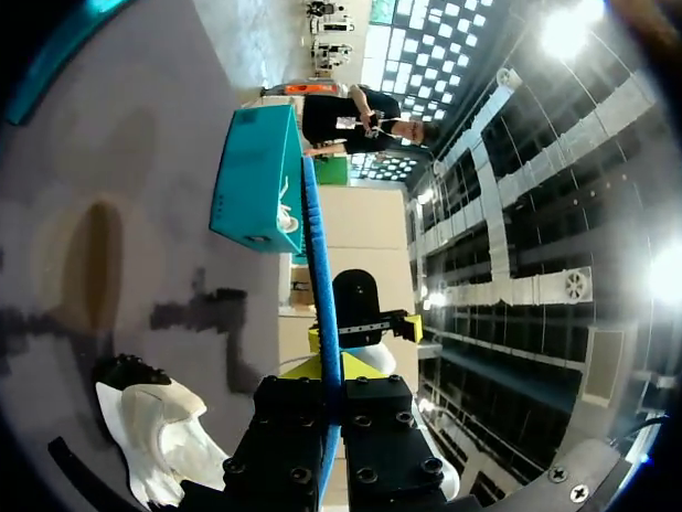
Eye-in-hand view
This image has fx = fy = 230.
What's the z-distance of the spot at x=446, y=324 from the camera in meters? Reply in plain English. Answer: 7.11 metres, roughly.
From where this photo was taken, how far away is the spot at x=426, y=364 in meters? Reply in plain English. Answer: 7.35 metres.
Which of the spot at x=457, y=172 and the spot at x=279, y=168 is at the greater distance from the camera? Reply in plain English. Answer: The spot at x=457, y=172, it's more distant.
